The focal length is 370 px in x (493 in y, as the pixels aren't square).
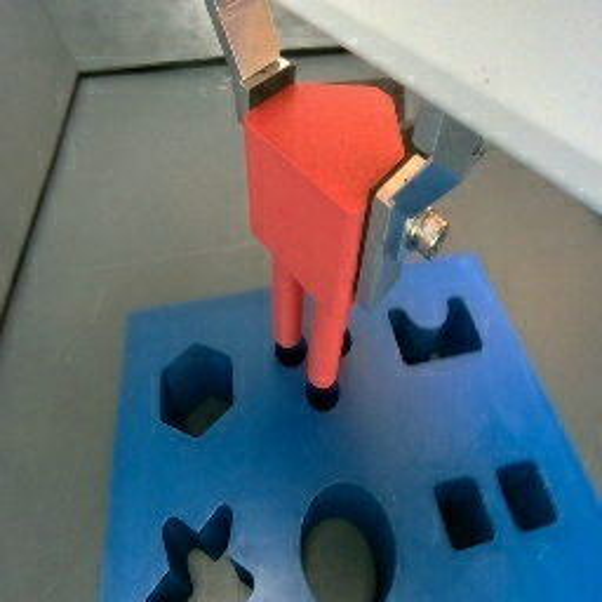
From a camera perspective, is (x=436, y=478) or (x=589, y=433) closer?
(x=436, y=478)

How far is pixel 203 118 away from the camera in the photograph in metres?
0.414

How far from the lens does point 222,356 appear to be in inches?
8.40

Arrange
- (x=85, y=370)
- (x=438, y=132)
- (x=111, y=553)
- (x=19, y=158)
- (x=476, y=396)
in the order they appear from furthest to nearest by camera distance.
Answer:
(x=19, y=158) → (x=85, y=370) → (x=476, y=396) → (x=111, y=553) → (x=438, y=132)

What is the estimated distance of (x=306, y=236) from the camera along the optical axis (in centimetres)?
12.8

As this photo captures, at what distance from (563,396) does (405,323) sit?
12.8cm

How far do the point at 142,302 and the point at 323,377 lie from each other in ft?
0.570

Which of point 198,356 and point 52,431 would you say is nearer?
point 198,356

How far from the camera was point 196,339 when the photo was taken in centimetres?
21.6

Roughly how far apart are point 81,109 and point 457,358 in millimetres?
444

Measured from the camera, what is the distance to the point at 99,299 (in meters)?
0.292

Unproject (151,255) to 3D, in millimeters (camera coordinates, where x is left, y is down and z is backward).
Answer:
(122, -31, -315)

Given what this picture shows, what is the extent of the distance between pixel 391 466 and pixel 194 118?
357 millimetres

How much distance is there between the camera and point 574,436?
241 millimetres

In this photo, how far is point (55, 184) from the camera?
1.177 feet

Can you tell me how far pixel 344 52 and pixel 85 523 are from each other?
484mm

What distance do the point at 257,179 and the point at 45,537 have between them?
0.202m

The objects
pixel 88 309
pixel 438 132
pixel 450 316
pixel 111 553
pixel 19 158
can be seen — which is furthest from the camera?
pixel 19 158

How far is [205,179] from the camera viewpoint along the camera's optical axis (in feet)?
1.191

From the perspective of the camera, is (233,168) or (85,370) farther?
(233,168)

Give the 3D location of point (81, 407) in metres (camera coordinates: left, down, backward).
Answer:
(0.145, 0.053, -0.249)

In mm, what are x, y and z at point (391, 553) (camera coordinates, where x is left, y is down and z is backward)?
(-46, 88, -172)

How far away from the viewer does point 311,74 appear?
465mm
